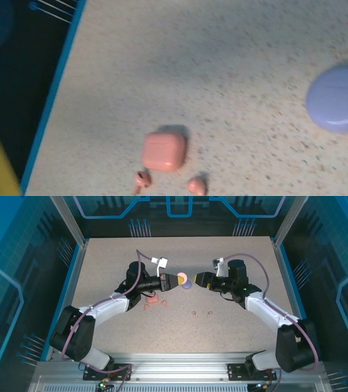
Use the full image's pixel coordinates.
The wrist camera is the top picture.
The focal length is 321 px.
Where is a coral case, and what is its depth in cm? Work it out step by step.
Pixel: (165, 150)
Edge pixels: (164, 132), (164, 171)
Size in the image = 171 - 132 = 39 px
Actual size ~ 4.2 cm
Depth = focal length * actual size / size in the image = 321 * 4.2 / 39 = 34.6 cm
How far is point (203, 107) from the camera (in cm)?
35.1
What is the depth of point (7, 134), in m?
0.738
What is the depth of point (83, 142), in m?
0.547
